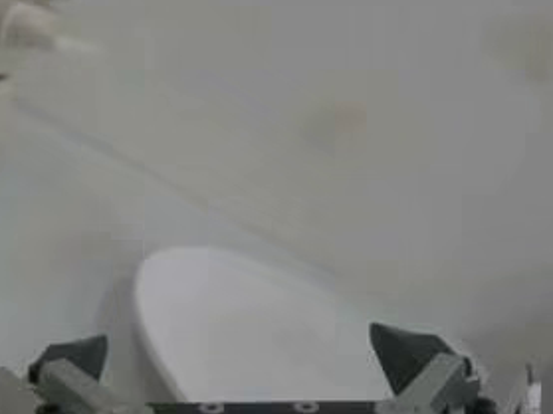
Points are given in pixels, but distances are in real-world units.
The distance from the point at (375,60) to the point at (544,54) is 17.4 centimeters.
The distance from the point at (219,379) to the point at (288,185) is 36.6 centimeters.
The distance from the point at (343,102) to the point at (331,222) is 13.0 centimeters.
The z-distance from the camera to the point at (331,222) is 72.0 centimeters.
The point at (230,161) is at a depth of 69.1 centimeters.
